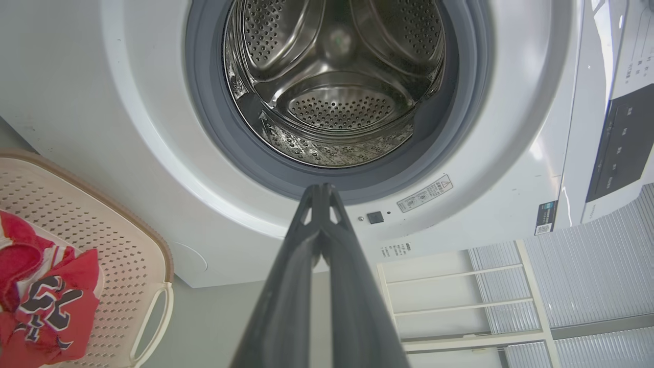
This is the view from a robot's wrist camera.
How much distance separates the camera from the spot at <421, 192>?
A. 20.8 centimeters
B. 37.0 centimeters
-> B.
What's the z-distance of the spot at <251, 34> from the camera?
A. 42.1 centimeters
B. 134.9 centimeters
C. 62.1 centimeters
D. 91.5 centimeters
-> C.
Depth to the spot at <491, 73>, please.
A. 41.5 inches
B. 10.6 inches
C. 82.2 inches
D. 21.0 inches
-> B.
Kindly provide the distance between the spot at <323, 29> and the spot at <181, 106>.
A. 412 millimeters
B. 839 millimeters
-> A.
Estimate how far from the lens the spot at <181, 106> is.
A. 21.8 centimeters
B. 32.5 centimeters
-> B.
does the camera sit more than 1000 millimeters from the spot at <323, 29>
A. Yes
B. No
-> B.
